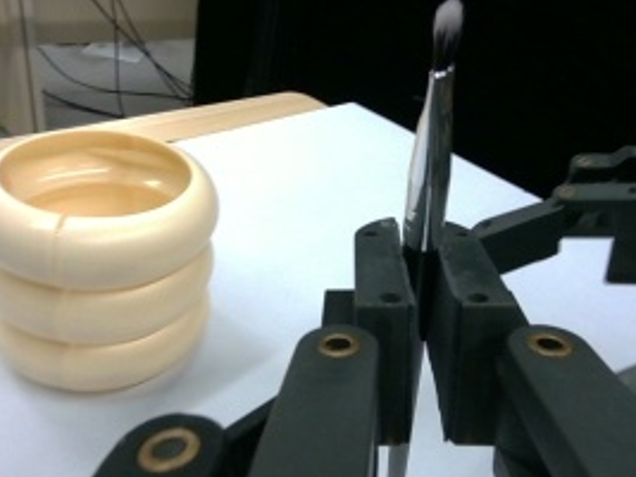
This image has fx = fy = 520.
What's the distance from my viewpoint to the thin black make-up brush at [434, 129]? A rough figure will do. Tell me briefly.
Around 9 centimeters.
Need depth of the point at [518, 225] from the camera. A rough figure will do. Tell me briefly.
Close to 18 centimeters.
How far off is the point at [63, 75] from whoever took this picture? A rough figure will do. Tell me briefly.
Around 214 centimeters.
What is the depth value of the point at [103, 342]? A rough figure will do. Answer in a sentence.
The depth is 24 centimeters.
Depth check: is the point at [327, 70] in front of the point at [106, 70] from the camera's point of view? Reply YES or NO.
YES
